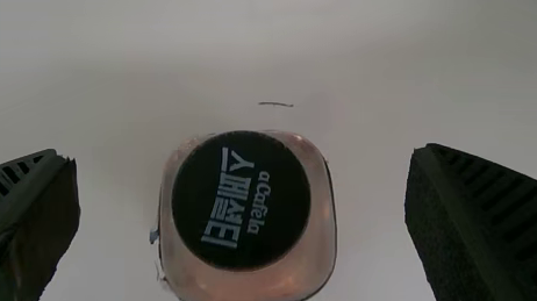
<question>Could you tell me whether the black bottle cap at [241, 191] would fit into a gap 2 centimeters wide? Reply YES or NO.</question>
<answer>NO</answer>
